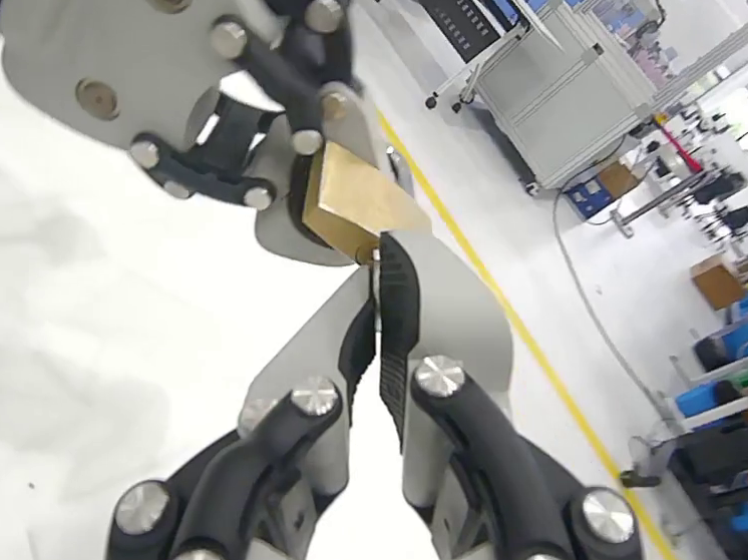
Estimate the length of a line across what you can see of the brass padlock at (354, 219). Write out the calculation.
Actual size ≈ 3.0 cm
Edges: (332, 248), (388, 177)
Apparent size = √((388 − 332)² + (248 − 177)²) = 90 px
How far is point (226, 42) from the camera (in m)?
0.114
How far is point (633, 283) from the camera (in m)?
3.699
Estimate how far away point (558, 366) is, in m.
2.199
